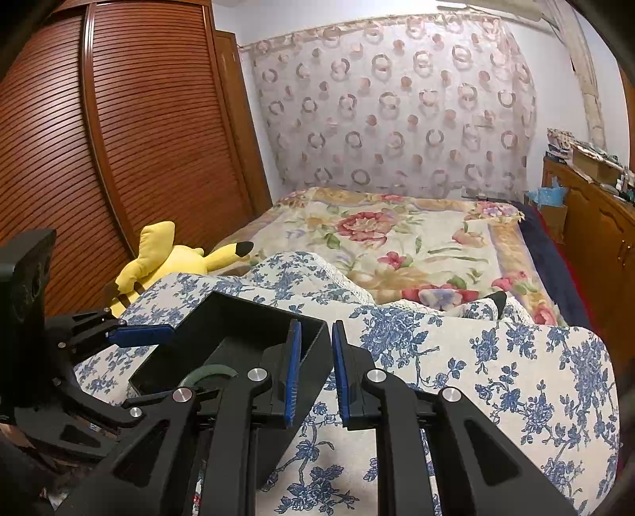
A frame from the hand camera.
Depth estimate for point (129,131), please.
0.604 metres
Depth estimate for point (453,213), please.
1.008 metres
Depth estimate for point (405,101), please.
1.429 metres
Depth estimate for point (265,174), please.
2.160 metres
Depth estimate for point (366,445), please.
0.139 metres
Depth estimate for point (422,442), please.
0.048 metres
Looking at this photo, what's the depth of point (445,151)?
1.531 metres
